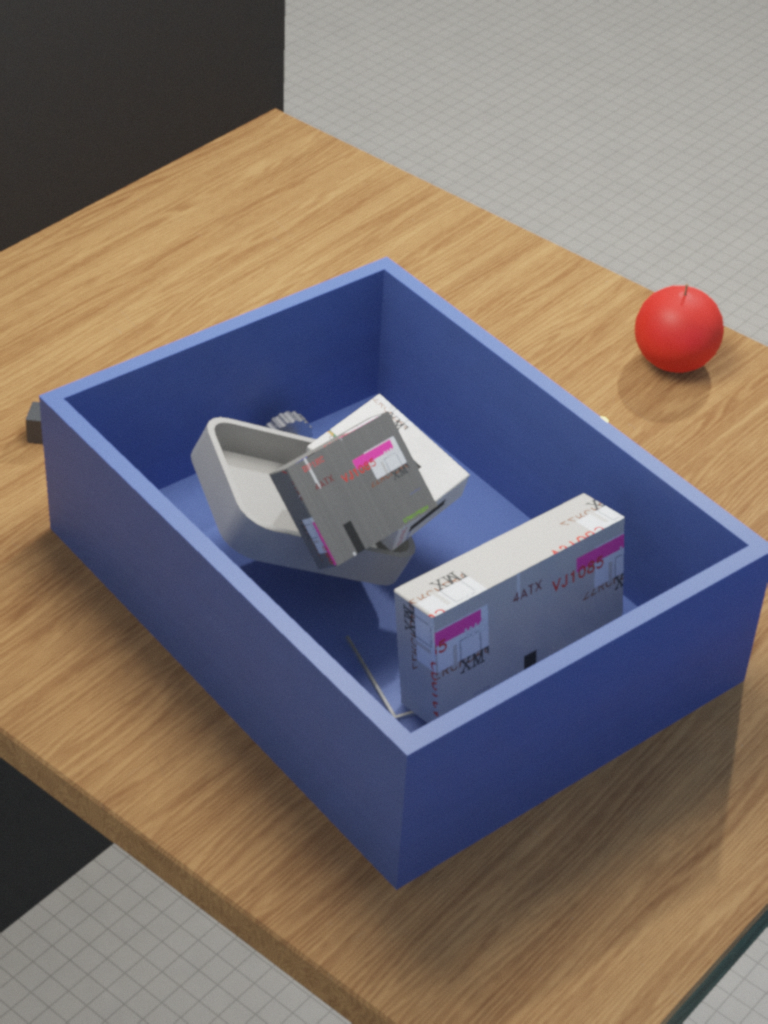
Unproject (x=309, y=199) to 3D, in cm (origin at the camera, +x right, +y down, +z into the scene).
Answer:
(-6.7, -27.9, 175.8)

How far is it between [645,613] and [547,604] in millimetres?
99

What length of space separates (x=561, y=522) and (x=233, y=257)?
0.51 m

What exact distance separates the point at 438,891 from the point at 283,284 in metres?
0.64

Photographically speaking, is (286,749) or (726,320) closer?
(286,749)

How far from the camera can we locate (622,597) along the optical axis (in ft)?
4.37

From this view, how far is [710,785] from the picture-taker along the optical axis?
1256 millimetres

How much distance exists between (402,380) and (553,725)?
39.9 cm

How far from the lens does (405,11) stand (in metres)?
3.88

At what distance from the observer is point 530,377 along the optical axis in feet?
4.51

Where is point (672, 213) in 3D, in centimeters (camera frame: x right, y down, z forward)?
(49.3, -51.1, 336.8)

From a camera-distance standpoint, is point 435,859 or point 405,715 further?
point 405,715

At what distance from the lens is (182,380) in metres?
1.40

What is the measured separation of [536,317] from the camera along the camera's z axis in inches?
64.45

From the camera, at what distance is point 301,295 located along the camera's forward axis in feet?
4.71

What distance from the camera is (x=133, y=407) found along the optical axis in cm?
138.0

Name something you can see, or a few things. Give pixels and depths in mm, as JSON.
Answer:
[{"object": "hex key", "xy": [375, 683], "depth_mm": 1302}]
